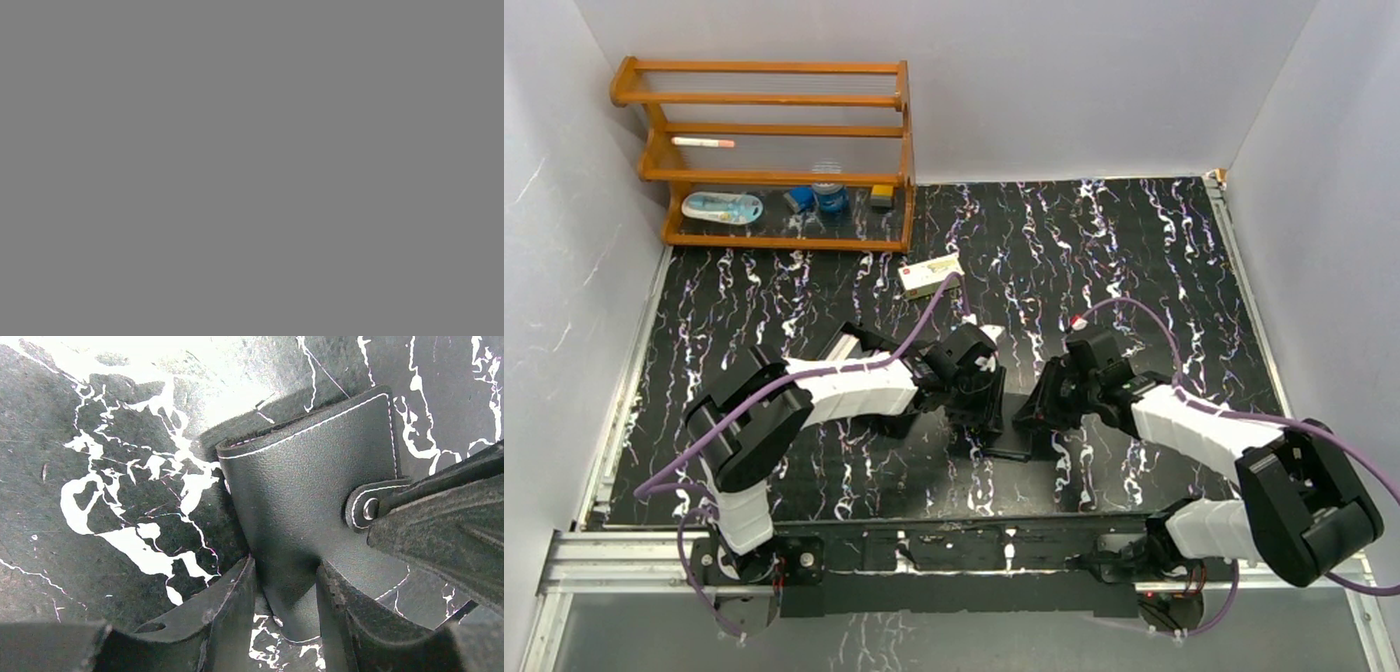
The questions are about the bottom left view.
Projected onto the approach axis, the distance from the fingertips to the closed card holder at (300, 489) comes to 11 mm.
